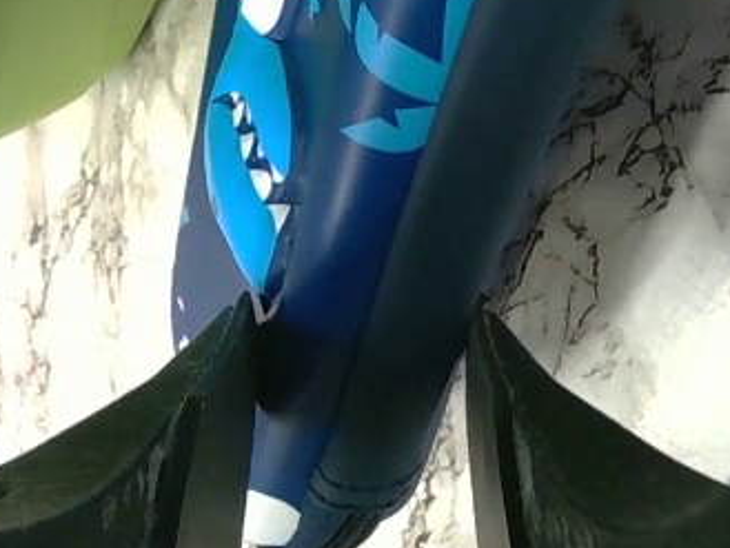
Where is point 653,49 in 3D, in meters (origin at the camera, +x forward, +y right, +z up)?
(0.158, 0.054, 0.042)

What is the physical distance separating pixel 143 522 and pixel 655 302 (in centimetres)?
13.2

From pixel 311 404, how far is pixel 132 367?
0.210 meters

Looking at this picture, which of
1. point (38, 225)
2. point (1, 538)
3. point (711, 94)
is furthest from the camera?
point (38, 225)

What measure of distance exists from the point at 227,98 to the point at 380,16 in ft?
0.155

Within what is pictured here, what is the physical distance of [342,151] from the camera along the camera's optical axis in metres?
0.117

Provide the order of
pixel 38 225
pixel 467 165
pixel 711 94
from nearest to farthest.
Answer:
pixel 467 165 → pixel 711 94 → pixel 38 225

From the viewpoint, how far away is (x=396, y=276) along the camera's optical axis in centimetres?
12.5

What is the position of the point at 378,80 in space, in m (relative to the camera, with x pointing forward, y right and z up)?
(0.110, 0.002, 0.025)

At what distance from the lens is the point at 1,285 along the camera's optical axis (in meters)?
0.389

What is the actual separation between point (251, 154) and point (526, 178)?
0.148 feet

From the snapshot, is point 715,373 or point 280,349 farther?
point 715,373

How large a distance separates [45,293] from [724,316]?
0.920 ft

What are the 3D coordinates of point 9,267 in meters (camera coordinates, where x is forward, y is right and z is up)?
(0.379, -0.152, 0.003)

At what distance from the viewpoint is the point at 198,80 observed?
0.253 m

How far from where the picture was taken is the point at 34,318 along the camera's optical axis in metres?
0.376

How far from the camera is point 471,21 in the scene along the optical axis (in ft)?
0.343

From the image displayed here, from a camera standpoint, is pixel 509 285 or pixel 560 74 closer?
pixel 560 74

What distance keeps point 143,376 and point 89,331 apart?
0.112 feet

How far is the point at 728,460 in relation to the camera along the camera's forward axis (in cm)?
17.5

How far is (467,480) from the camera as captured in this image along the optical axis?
0.265 ft

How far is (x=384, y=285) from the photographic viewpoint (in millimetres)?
126
